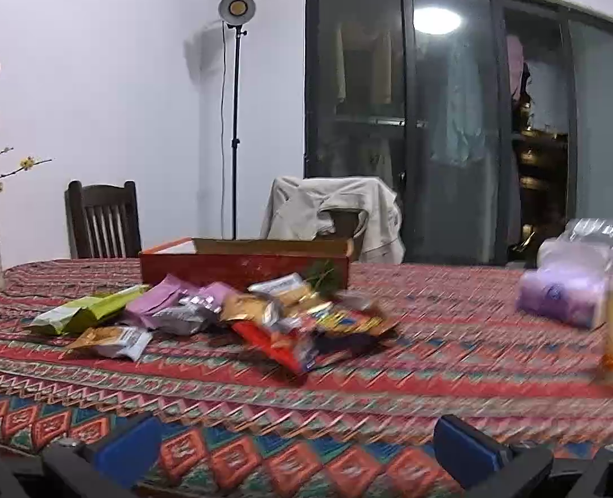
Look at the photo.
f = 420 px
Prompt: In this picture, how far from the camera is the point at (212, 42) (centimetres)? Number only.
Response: 217.1

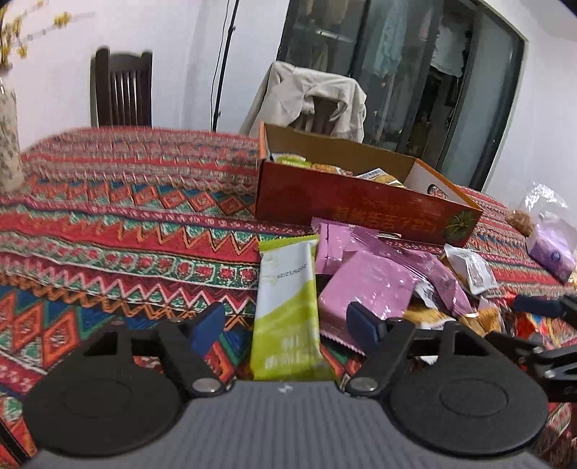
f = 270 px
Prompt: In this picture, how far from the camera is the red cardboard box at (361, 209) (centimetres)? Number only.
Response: 29.8

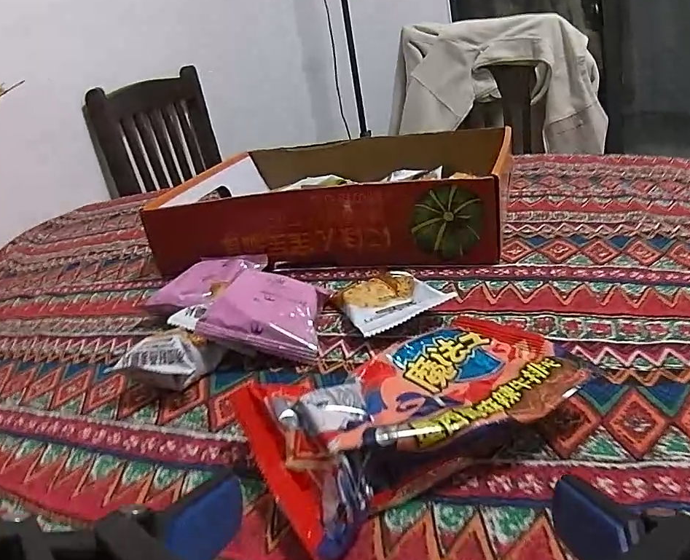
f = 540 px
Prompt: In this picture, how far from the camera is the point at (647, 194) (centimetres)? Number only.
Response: 51.5

